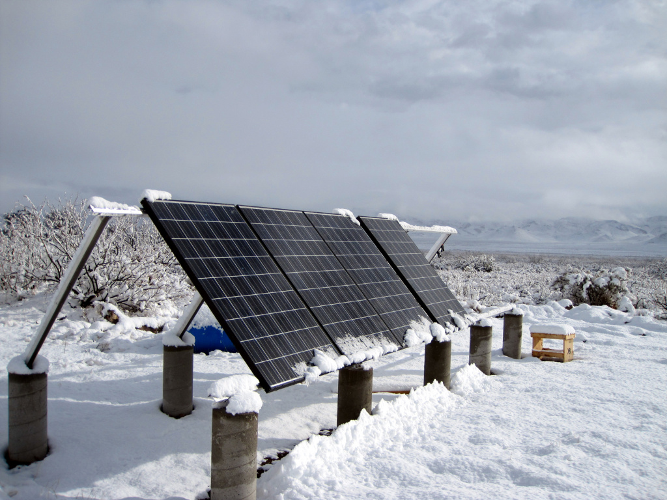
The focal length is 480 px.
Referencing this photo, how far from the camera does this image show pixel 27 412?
5.48m

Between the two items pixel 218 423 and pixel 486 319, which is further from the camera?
pixel 486 319

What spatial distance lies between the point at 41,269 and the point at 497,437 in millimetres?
14199

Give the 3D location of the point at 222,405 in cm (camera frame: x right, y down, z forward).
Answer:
(-104, 146, 444)

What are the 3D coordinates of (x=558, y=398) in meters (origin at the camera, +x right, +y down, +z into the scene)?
(3.70, 2.44, 7.83)

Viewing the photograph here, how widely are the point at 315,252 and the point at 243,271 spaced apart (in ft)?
5.70

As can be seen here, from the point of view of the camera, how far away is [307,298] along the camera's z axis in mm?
6055

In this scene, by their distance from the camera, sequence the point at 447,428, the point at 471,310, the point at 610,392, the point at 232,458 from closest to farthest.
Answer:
the point at 232,458 → the point at 447,428 → the point at 610,392 → the point at 471,310

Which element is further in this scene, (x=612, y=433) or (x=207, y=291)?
(x=612, y=433)

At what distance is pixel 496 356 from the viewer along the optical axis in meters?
11.3

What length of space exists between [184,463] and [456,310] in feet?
17.9

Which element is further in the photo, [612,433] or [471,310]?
[471,310]

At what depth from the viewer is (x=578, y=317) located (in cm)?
1605

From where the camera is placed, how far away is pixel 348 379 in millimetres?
6324

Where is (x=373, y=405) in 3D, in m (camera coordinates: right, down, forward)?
(0.62, 2.42, 7.40)

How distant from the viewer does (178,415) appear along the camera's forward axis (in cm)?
690

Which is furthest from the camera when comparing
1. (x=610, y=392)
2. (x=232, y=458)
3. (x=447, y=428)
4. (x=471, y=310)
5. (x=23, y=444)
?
(x=471, y=310)

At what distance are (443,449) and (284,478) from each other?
1.99 meters

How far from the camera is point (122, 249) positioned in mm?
15500

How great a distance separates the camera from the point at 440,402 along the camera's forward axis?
7.52 metres

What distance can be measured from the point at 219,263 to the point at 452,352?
814cm

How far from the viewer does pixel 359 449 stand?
227 inches

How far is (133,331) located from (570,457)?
1009cm
